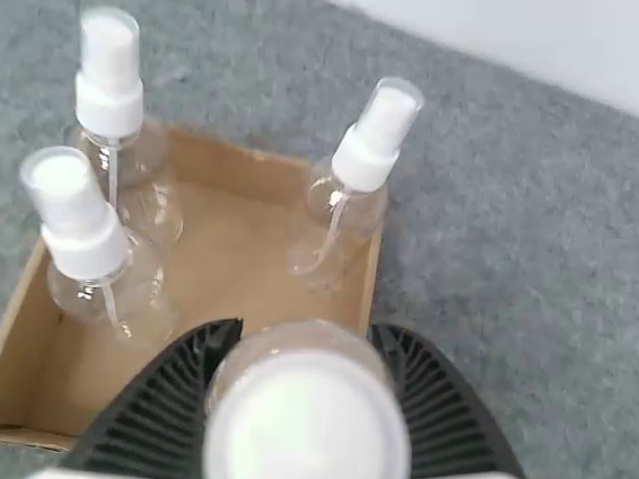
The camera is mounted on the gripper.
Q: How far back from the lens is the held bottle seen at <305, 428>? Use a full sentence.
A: The distance between the lens and the held bottle seen at <305, 428> is 7.3 cm.
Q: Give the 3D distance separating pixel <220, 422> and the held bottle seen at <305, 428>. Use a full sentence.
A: The real-world distance between pixel <220, 422> and the held bottle seen at <305, 428> is approximately 1.2 cm.
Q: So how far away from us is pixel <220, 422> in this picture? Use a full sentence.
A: Relative to the camera, pixel <220, 422> sits at a depth of 7.4 cm.
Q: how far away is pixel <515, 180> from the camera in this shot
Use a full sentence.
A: The estimated depth of pixel <515, 180> from the camera is 39.5 cm.
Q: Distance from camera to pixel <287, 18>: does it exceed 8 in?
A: yes
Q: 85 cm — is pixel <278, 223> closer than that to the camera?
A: yes
